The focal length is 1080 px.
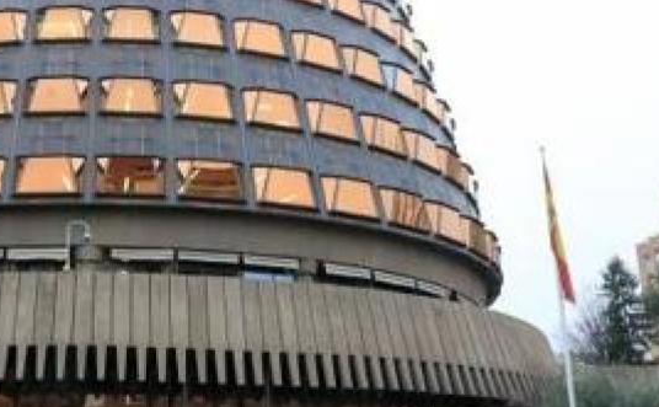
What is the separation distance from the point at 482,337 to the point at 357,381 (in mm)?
6505

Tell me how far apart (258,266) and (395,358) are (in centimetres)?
649

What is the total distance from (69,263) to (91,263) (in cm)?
86

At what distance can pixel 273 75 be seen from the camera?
145ft

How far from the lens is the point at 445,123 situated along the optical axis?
5525 cm

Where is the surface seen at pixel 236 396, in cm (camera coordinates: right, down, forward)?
(-308, 638, 3602)

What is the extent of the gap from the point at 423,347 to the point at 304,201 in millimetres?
7080

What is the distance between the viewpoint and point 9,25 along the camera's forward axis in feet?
140

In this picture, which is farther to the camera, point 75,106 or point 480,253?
point 480,253

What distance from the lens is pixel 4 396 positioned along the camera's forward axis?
3416 centimetres

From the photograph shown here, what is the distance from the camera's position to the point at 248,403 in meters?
36.2

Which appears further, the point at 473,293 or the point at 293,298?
the point at 473,293

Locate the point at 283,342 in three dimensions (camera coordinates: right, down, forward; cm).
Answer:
(-153, 453, 3572)

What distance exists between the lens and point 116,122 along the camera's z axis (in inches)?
1585

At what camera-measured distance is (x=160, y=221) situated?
3970cm

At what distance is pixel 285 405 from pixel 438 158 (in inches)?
667

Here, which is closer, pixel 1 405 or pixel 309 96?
pixel 1 405

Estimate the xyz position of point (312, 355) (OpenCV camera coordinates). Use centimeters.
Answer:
(-58, 497, 3591)

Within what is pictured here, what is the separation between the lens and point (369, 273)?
4356 centimetres

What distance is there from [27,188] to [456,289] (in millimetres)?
19740

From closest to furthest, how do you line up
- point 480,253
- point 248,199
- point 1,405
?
point 1,405 → point 248,199 → point 480,253

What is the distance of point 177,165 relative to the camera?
39.8 m

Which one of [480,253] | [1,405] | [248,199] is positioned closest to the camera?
[1,405]
